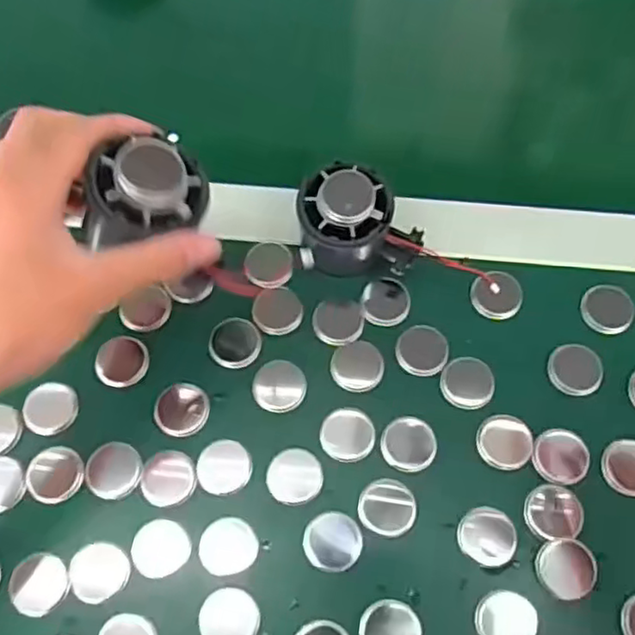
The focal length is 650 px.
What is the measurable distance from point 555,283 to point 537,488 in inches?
5.03

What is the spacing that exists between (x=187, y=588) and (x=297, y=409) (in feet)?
0.370

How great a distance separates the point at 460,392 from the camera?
0.381m

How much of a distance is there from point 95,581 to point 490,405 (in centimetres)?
23.9

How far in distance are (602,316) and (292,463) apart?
0.681 ft

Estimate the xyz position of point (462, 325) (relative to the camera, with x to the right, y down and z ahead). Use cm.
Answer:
(8.8, 0.5, 40.0)

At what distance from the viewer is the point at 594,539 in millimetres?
351

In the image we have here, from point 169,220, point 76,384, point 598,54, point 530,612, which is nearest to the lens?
point 169,220

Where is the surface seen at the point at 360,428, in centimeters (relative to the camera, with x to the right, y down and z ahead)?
(2.5, 6.4, 37.1)

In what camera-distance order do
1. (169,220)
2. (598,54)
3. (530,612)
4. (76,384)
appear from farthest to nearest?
(598,54), (76,384), (530,612), (169,220)

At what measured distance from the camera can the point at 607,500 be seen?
1.181ft

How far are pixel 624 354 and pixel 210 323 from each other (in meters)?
0.249

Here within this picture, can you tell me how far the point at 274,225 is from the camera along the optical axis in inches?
17.26

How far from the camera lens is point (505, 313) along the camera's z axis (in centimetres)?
40.3

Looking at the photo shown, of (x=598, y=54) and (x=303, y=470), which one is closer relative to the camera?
(x=303, y=470)

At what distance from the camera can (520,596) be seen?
0.336 metres

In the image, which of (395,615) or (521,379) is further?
(521,379)

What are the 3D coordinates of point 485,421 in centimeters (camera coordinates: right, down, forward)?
(9.7, 6.0, 37.4)

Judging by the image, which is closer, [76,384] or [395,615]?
[395,615]

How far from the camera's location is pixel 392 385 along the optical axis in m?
0.383

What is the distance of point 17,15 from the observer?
1.741 ft

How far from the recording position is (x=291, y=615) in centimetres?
33.5

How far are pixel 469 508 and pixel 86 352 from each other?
23.9 centimetres
